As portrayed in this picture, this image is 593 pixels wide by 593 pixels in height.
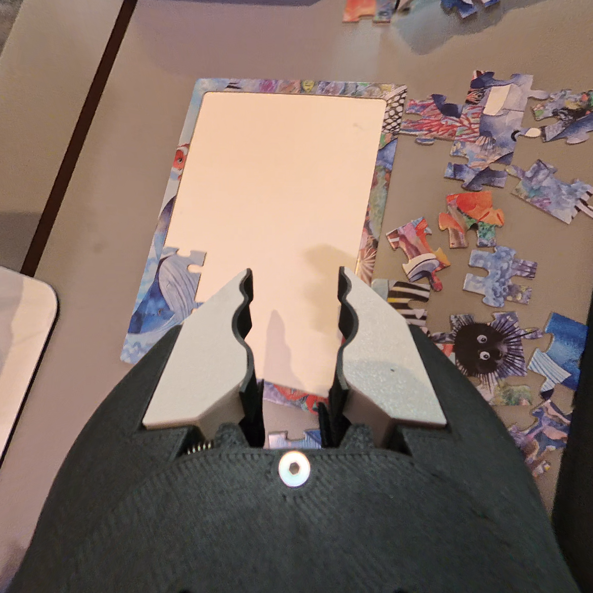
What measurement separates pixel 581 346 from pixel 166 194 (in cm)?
37.5

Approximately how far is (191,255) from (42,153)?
23.4cm

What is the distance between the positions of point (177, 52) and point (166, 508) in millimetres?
399

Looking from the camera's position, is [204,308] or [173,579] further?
[204,308]

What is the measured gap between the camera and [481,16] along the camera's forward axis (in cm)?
22.5

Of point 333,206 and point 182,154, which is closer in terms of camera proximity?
point 333,206

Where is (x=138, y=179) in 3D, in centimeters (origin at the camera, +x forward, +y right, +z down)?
(26.2, -16.7, -12.3)

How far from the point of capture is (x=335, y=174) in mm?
228

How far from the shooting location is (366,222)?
0.717 ft

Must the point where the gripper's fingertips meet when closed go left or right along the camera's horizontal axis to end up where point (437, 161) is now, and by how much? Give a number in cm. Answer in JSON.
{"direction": "right", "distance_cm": 12.2}

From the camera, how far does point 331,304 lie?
214 mm

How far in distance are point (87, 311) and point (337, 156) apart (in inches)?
11.39

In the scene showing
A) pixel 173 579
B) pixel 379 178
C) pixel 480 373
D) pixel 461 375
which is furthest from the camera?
pixel 379 178

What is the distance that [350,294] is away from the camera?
4.27 inches

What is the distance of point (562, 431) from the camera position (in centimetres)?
17.7

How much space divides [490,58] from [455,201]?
136mm

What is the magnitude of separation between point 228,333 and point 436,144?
244 mm

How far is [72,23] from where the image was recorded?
30.7 centimetres

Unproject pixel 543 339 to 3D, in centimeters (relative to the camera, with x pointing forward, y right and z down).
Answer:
(18.7, 18.6, 3.2)

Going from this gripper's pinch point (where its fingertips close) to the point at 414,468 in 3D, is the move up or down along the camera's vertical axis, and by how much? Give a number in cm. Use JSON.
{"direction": "down", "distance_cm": 5.0}

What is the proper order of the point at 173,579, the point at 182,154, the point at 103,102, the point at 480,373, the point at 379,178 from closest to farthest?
the point at 173,579 → the point at 480,373 → the point at 379,178 → the point at 182,154 → the point at 103,102

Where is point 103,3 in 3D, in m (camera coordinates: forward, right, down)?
(0.303, -0.236, -0.357)

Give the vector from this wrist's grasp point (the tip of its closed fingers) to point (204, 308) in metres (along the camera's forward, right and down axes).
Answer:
(-0.051, -0.037, 0.020)

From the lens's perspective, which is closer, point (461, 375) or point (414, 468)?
point (414, 468)

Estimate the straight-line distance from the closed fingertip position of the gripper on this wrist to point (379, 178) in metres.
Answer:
0.136

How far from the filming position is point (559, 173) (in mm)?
198

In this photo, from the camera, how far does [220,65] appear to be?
0.264 metres
